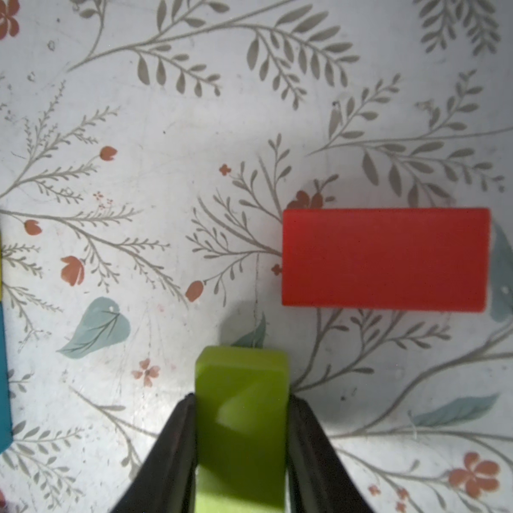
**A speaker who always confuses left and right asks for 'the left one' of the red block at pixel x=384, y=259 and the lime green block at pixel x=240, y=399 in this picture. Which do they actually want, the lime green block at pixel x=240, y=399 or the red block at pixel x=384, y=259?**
the red block

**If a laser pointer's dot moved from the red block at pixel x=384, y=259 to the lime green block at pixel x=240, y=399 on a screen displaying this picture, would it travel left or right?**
left

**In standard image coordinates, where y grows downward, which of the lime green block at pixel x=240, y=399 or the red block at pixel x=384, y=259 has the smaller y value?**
the red block

